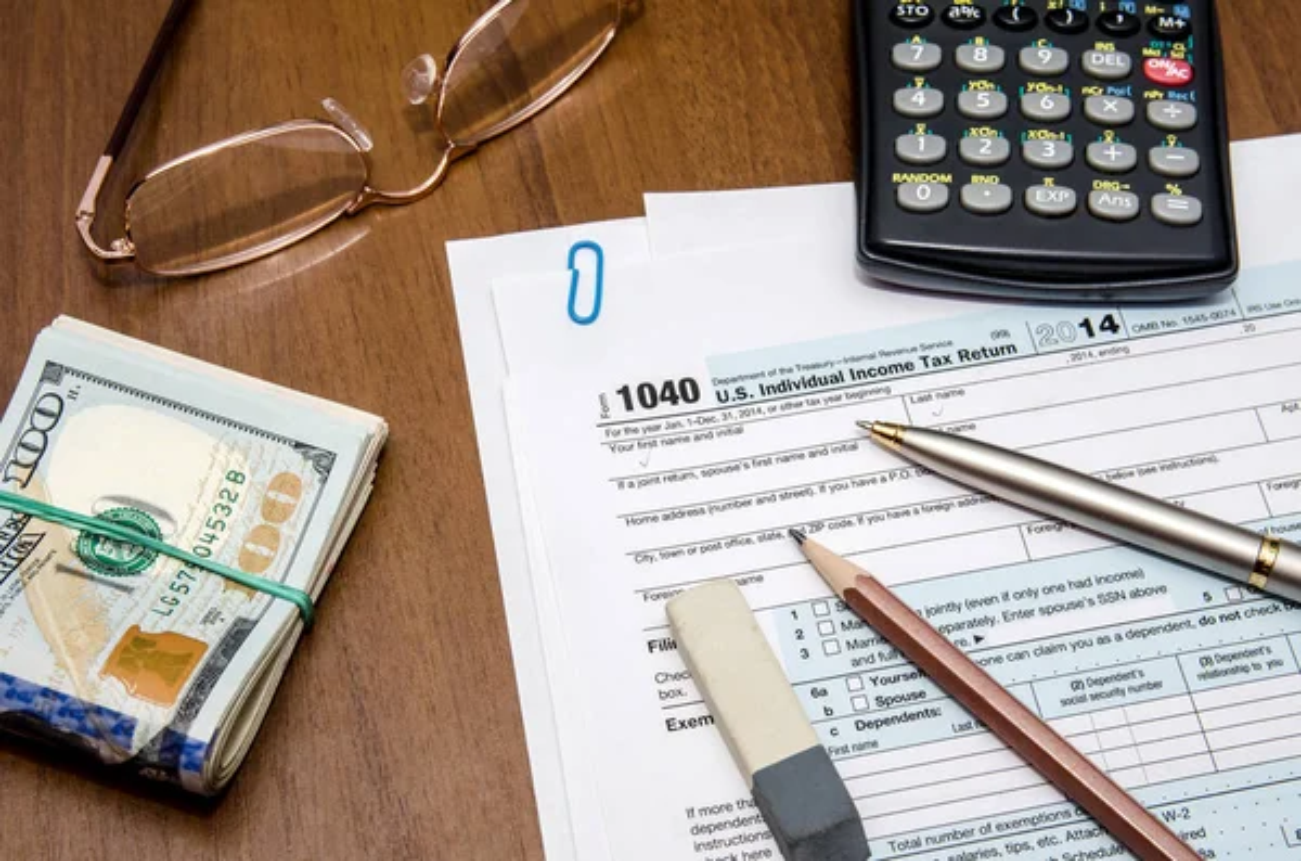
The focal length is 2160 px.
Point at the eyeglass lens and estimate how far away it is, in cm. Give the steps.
Location: (243, 198)
Endpoints: (133, 239), (361, 155)
Size in pixels = √((361 - 133)² + (239 - 155)²) = 243 px
Physical size ≈ 5.1 cm
Distance = focal length × physical size / size in pixels = 2160 × 5.1 / 243 = 45.3 cm
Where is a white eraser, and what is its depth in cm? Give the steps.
Location: (740, 675)
Endpoints: (692, 588), (781, 760)
Size in pixels = √((781 - 692)² + (760 - 588)²) = 194 px
Physical size ≈ 3.6 cm
Distance = focal length × physical size / size in pixels = 2160 × 3.6 / 194 = 40.1 cm
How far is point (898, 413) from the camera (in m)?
0.432
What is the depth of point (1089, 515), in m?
0.416
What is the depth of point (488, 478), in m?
0.428
